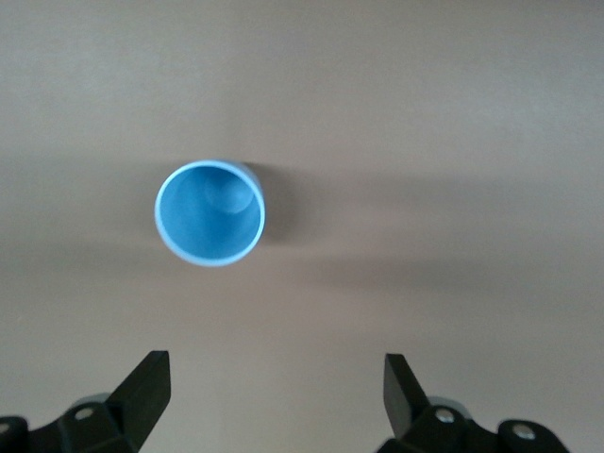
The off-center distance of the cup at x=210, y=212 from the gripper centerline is 8 centimeters left.
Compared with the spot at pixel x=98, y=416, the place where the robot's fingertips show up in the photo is higher.
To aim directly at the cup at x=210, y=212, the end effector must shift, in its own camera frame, up.
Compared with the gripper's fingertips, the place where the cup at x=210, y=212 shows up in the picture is higher.
